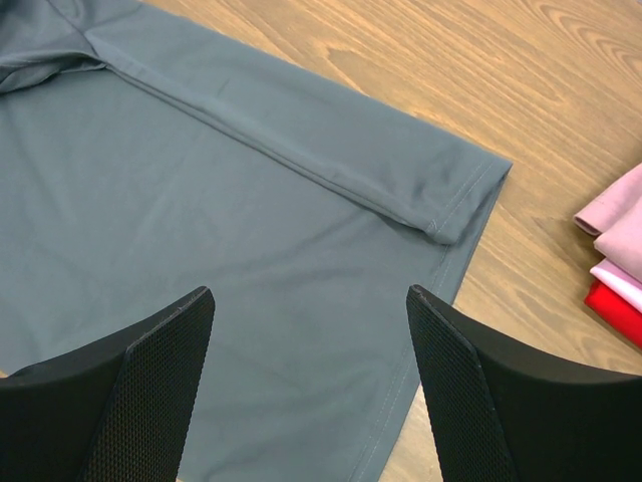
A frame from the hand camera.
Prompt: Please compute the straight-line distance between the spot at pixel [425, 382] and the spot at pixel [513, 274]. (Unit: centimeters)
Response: Roughly 21.9 cm

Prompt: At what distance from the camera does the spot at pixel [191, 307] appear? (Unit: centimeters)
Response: Roughly 12.5 cm

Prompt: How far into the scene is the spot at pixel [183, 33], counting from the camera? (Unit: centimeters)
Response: Roughly 38.7 cm

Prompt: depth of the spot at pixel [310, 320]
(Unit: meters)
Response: Roughly 0.308 m

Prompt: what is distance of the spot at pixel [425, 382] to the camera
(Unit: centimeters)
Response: Roughly 12.6 cm

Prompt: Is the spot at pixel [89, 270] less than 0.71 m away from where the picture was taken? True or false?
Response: True

